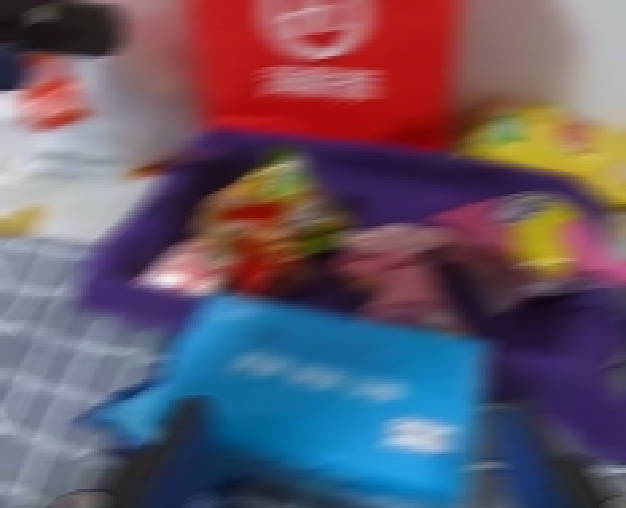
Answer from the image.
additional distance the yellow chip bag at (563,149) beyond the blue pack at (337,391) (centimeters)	18.4
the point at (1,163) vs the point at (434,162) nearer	point at (434,162)
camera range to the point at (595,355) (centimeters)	25.1
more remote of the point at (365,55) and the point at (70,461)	point at (365,55)
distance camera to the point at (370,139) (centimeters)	43.2
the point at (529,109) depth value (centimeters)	44.4
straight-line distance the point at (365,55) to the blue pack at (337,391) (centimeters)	27.9
